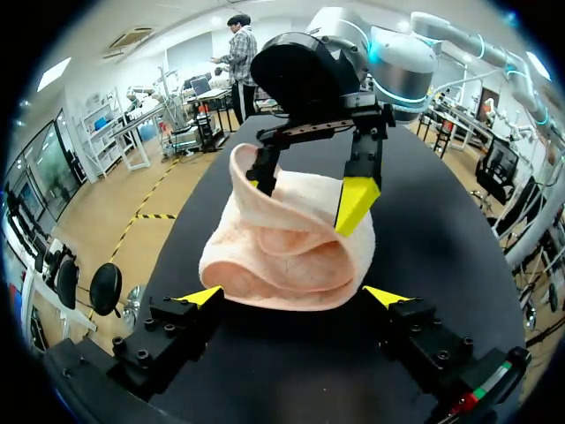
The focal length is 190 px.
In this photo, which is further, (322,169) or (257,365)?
(322,169)

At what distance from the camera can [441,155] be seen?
1.643 meters

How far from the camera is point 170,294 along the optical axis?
19.6cm

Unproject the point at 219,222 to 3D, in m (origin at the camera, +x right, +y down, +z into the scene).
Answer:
(-0.112, 0.005, 0.283)

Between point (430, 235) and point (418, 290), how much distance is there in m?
0.110

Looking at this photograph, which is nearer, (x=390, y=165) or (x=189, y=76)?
(x=390, y=165)

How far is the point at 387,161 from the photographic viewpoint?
0.402m

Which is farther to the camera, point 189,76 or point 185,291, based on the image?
point 189,76

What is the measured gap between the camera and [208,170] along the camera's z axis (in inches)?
15.47

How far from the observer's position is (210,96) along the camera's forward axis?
148.8 centimetres

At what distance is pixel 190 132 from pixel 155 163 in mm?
720

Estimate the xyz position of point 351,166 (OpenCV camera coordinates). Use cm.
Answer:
(4.1, -3.5, 11.6)

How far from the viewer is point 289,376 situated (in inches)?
5.44

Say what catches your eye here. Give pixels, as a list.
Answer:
- towel (282, 247)

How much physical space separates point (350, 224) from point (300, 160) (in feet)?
1.001

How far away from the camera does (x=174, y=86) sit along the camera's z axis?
1702mm

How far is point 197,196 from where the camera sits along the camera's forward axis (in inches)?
13.05

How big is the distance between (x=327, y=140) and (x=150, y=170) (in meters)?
2.437
